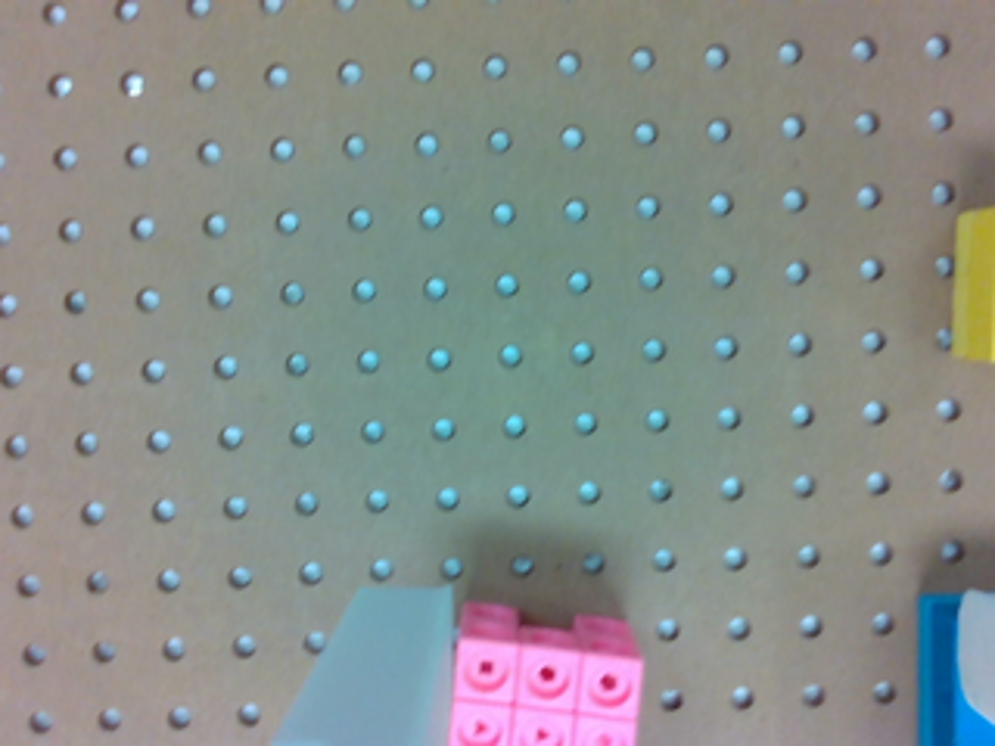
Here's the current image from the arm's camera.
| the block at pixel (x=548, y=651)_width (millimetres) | 19 |
